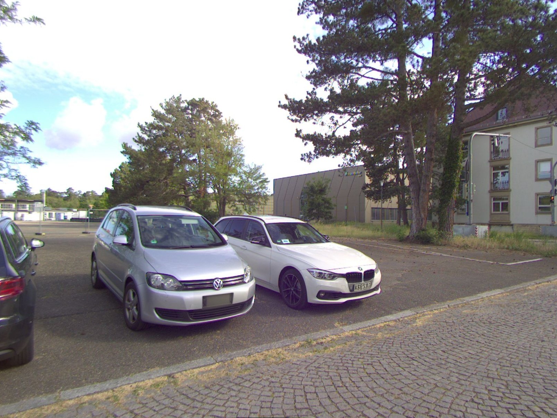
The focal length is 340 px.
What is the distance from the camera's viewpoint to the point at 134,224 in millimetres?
5253

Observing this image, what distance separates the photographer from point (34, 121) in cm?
951

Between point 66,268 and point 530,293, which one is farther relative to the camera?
point 66,268

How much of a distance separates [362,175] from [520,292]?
170ft

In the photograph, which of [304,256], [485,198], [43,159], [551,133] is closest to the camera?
[304,256]

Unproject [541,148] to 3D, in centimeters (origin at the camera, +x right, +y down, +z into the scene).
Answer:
(2813, -622, 3763)

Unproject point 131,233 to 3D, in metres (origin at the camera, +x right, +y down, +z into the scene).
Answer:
(-2.14, 0.35, 4.89)

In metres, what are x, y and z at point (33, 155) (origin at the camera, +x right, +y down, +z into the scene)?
(-9.41, -1.96, 12.91)

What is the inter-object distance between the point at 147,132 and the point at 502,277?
48231 millimetres

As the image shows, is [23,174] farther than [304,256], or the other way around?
[23,174]

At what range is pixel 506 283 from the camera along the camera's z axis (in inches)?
323

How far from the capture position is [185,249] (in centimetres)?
486

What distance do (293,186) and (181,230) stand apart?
2636 inches

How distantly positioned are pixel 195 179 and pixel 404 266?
125ft

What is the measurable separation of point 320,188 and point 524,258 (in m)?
36.5

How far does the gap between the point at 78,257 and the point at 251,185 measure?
34.1 meters

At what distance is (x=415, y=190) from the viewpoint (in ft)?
61.2

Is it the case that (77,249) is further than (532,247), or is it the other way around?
(532,247)

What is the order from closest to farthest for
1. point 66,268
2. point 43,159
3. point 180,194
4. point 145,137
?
point 66,268 → point 43,159 → point 145,137 → point 180,194

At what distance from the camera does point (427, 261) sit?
1090 centimetres

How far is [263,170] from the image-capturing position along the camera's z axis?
44431 mm

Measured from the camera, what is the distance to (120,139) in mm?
45029

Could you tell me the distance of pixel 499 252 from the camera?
13.6 metres
